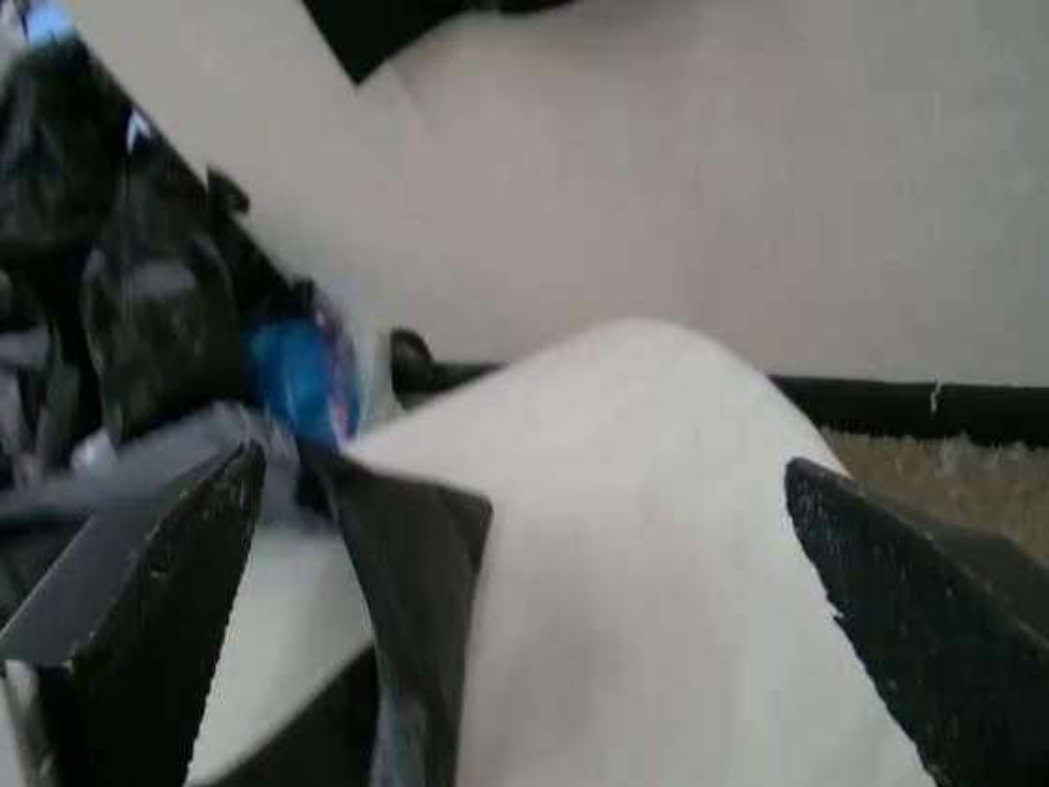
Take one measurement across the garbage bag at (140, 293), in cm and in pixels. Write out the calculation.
Physical span ≈ 19.2 cm
Endpoints: (83, 301), (231, 282)
Apparent span = √((231 - 83)² + (301 - 282)²) = 149 px
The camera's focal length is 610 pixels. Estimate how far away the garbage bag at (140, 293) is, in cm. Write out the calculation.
Distance from the camera = focal length · physical span / apparent span = 610 · 19.2 / 149 = 78.6 cm
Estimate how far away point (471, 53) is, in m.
0.467
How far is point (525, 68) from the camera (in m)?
0.453
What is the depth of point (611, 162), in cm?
47.9
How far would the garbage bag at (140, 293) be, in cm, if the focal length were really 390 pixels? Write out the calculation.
Distance from the camera = focal length · physical span / apparent span = 390 · 19.2 / 149 = 50.3 cm
